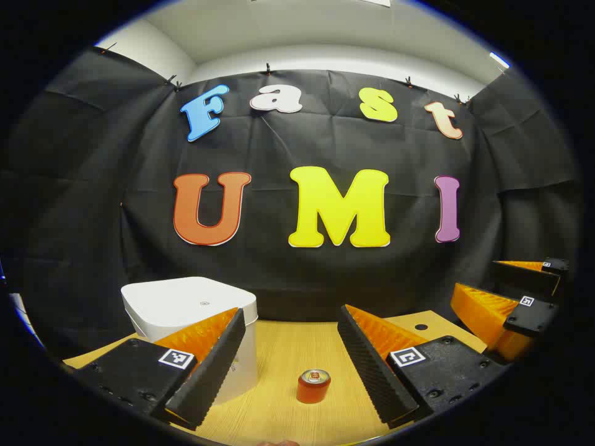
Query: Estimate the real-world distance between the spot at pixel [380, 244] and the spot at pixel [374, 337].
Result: The distance is about 530 mm.
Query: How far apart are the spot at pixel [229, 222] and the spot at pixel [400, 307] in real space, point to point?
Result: I get 662 mm.
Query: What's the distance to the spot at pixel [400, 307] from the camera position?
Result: 575 mm from the camera.
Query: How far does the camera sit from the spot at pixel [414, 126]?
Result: That's 591 mm.
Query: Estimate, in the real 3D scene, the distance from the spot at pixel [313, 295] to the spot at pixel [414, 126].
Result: Looks like 795 mm.
